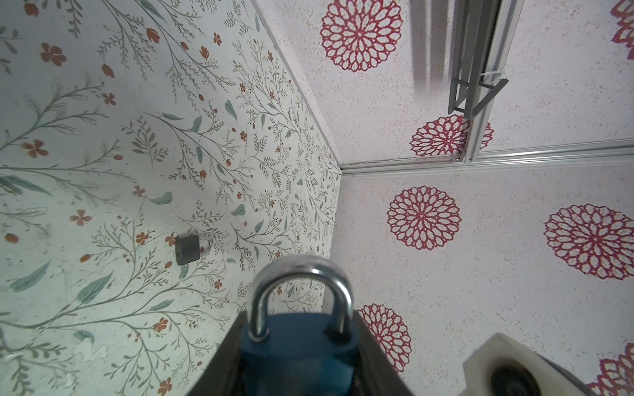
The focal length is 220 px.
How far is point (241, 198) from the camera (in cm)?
39.3
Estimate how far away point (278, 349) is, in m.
0.070
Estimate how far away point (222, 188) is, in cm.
35.7
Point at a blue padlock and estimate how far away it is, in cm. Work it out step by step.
Position in the image: (298, 349)
Edge pixels: (248, 325), (353, 325)
Size in the image = 353 - 248 = 105 px
Physical size: about 3.6 cm
Distance from the camera = focal length * physical size / size in the image = 220 * 3.6 / 105 = 7.5 cm
